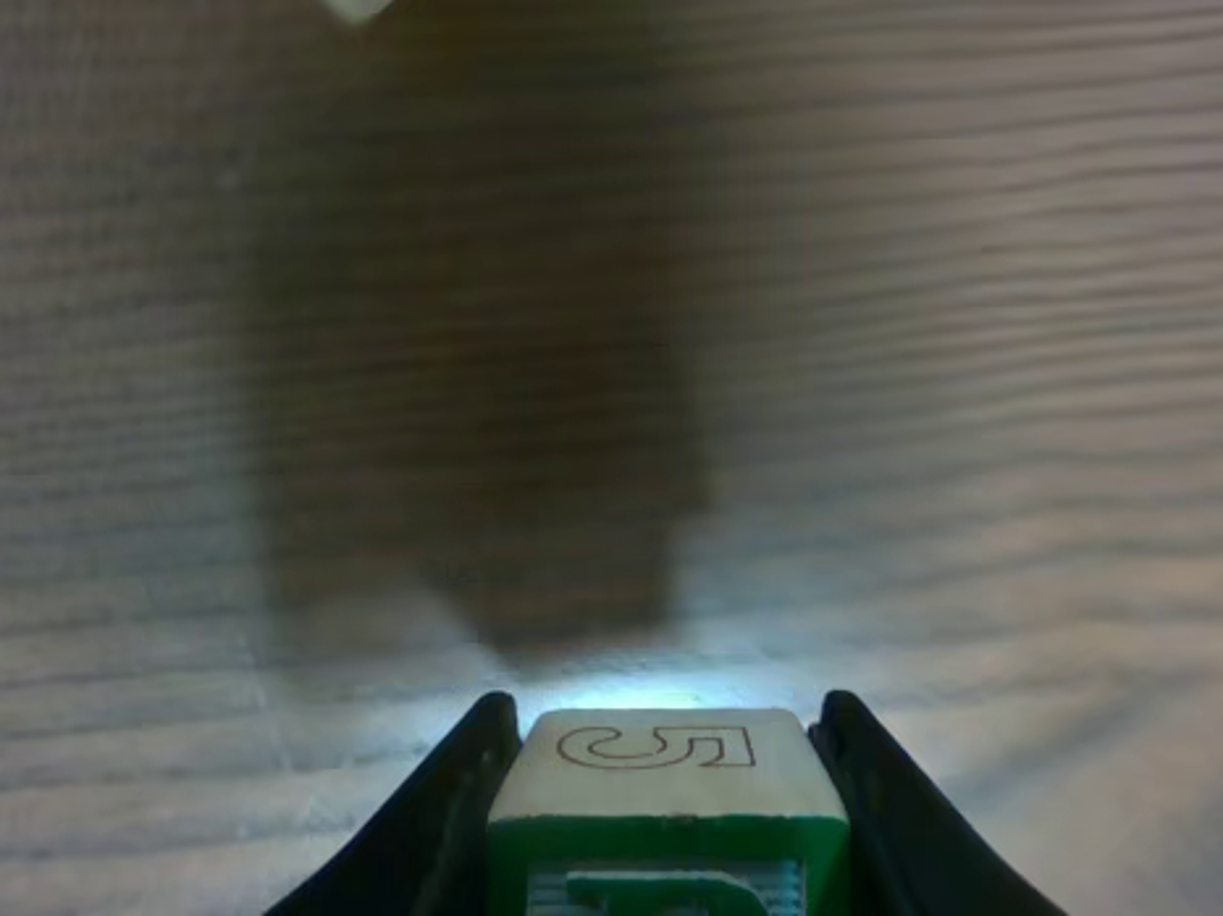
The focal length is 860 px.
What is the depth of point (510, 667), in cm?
12.6
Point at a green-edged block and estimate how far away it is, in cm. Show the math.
Pixel: (660, 801)
Edge pixels: (492, 812), (843, 812)
Apparent span = 843 - 492 = 351 px
True span ~ 2.9 cm
Distance from the camera = focal length * true span / apparent span = 860 * 2.9 / 351 = 7.1 cm
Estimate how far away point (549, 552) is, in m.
0.12
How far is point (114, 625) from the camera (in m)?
0.12
